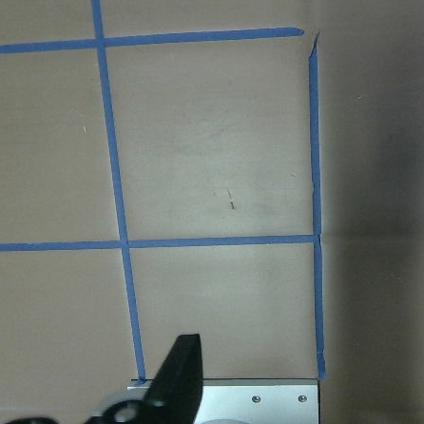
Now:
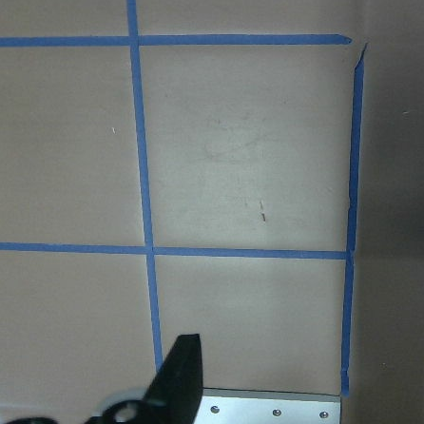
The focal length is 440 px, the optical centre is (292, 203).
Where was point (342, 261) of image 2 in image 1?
[310, 244]
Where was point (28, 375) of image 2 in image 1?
[12, 377]
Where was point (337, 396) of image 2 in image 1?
[315, 380]
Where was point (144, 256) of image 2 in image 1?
[119, 250]
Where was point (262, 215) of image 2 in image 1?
[231, 203]
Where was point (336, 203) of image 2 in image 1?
[300, 188]
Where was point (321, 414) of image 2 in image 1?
[300, 398]
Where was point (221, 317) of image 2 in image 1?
[197, 306]
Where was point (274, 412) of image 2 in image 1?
[253, 398]
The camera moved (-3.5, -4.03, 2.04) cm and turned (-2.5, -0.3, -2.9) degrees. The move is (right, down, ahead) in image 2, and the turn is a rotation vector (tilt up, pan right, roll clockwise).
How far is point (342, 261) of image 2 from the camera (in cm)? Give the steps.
Match in image 1: (310, 244)
Lens distortion: small
Corrected for the turn = (310, 244) rotated by (2.5, 0.3, 2.9) degrees = (311, 226)
Disparity in y = 226 - 261 = -35 px
Pixels from centre = 226 - 203 = 23 px
Depth = (focal length × move down - pixels from centre × move ahead) / disparity = (440 × (-4.03) - 23 × 2.04) / (-35) = (-1773.2 - 46.92) / (-35) = -1820.12 / (-35) = 52.0 cm
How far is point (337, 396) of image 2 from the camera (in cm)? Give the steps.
Match in image 1: (315, 380)
Lens distortion: small
Corrected for the turn = (315, 380) rotated by (2.5, 0.3, 2.9) degrees = (309, 359)
Disparity in y = 359 - 396 = -37 px
Pixels from centre = 359 - 203 = 156 px
Depth = (focal length × move down - pixels from centre × move ahead) / disparity = (440 × (-4.03) - 156 × 2.04) / (-37) = (-1773.2 - 318.24) / (-37) = -2091.44 / (-37) = 56.5 cm
